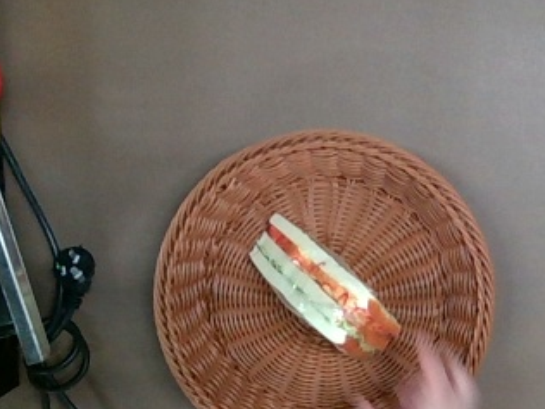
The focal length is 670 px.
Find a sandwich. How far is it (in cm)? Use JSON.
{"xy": [321, 287], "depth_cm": 52.2}
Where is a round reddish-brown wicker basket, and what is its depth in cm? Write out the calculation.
Pixel: (235, 356)
Endpoints: (186, 394), (450, 185)
Apparent size = √((450 - 186)² + (394 - 185)²) = 337 px
Physical size ≈ 29.2 cm
Distance from the camera = focal length · physical size / apparent size = 670 · 29.2 / 337 = 58.1 cm
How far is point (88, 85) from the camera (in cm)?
59.3
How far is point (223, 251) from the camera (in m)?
0.61
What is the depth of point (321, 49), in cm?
58.6
